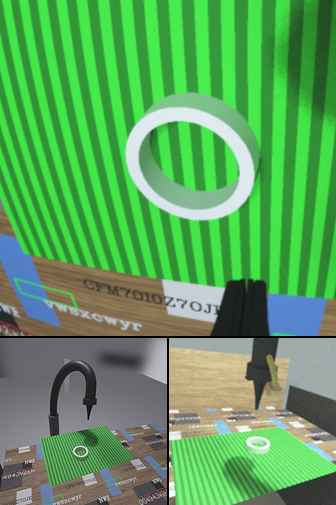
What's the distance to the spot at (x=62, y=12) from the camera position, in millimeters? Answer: 303 millimeters.
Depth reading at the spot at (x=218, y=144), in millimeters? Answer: 322 millimeters.
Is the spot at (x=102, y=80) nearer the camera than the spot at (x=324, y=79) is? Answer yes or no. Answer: No.
